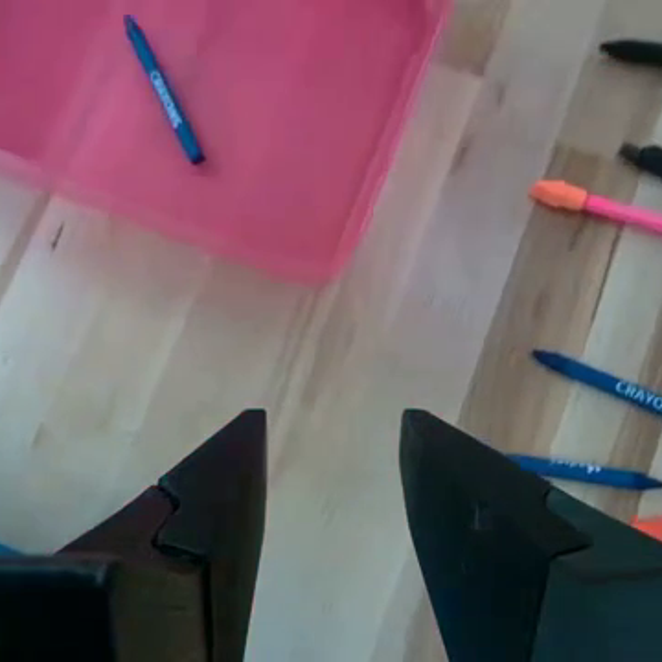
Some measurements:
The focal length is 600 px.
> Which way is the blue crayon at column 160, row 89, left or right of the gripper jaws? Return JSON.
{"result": "left"}
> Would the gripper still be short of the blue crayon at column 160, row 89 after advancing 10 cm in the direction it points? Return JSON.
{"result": true}
